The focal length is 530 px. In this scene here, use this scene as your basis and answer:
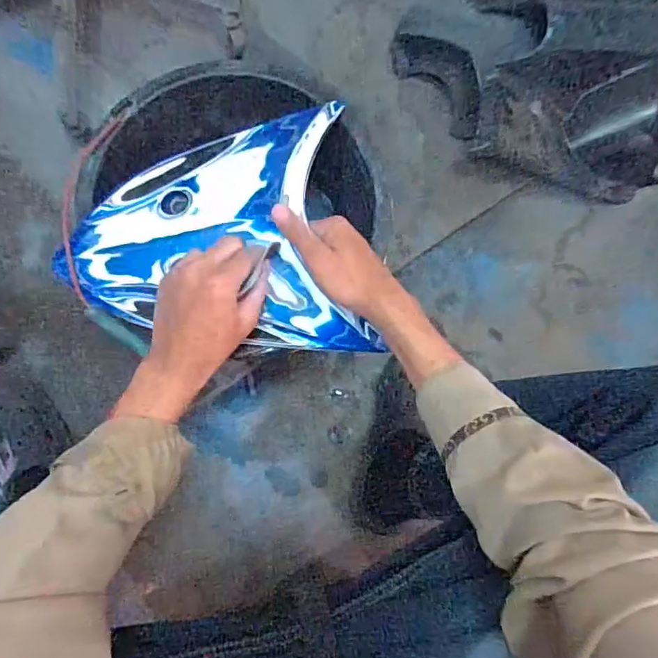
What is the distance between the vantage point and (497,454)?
0.38 metres

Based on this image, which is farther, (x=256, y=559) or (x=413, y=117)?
(x=413, y=117)

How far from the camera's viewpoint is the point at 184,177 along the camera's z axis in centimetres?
53.9

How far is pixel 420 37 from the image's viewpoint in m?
0.91

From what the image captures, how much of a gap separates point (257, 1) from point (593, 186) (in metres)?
0.64

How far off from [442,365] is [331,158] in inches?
10.85

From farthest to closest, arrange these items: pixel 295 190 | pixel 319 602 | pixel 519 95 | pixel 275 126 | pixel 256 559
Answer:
1. pixel 519 95
2. pixel 256 559
3. pixel 275 126
4. pixel 295 190
5. pixel 319 602

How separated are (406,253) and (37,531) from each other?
0.65 m

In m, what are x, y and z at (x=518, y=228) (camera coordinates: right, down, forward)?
(0.302, -0.158, 0.876)

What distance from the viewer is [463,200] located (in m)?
0.86

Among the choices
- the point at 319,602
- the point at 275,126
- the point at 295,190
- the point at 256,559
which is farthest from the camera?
the point at 256,559

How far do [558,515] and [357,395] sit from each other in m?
0.47

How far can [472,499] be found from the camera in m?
0.39

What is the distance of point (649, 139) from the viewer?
0.86 metres

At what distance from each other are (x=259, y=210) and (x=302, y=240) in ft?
0.20

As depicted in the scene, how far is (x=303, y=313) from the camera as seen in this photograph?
1.697 ft

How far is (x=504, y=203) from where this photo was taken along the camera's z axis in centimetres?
86.6

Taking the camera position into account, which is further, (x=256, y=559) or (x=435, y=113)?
(x=435, y=113)

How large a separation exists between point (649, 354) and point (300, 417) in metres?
0.57

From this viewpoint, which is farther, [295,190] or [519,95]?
[519,95]

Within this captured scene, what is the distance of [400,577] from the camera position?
0.43 m

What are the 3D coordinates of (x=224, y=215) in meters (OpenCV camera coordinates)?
(-0.102, -0.109, 0.516)

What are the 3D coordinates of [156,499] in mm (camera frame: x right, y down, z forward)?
(-132, 131, 387)
